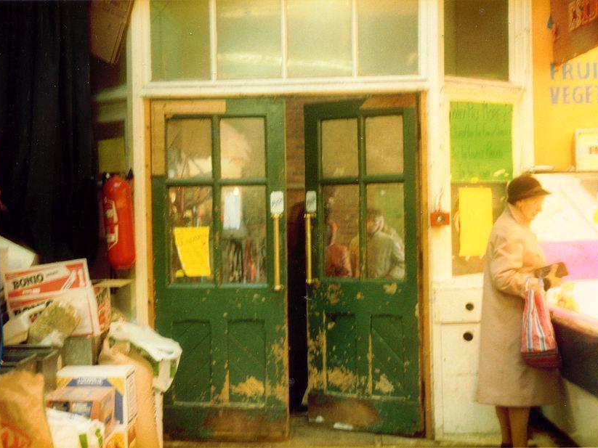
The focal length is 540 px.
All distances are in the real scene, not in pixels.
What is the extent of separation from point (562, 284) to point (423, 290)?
84 centimetres

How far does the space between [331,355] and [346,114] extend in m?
1.61

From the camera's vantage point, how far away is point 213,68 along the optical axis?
3492mm

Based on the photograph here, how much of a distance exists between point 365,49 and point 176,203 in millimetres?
1585

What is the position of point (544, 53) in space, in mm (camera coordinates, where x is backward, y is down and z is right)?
(-3567, -1121, 1612)

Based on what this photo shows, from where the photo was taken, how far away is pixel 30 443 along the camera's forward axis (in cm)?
218

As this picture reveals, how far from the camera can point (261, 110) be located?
3.49 meters

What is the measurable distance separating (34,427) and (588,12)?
353cm

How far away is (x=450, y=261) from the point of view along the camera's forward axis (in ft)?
11.5

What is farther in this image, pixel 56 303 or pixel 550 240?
pixel 550 240

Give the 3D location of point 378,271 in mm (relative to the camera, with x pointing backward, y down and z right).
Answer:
(-3557, 310, 520)

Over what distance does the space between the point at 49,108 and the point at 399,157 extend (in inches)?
83.9

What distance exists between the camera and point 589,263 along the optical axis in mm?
3345

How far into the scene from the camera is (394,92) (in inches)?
137

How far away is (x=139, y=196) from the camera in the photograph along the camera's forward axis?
137 inches

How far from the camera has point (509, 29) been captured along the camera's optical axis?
11.8 ft

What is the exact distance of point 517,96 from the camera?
3.59m

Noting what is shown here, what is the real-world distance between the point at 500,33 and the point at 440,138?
874mm

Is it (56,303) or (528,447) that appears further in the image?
(528,447)

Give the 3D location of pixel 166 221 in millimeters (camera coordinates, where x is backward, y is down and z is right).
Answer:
(-3503, -14, -862)
